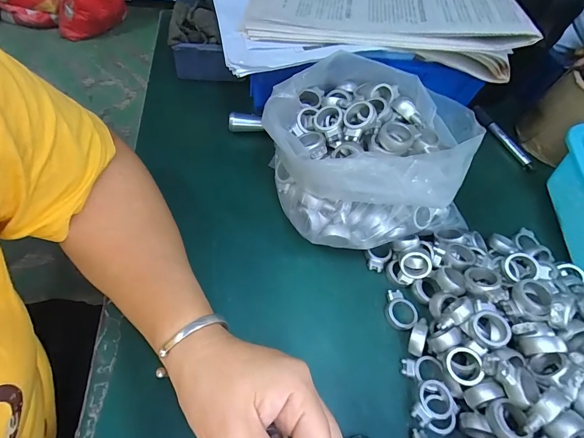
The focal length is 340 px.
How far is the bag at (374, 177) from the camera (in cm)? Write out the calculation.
Edges: (264, 130), (484, 130)
Actual size ≈ 20.6 cm
Size in pixels = 484 - 264 = 220 px
Distance = focal length * actual size / size in pixels = 340 * 20.6 / 220 = 31.8 cm
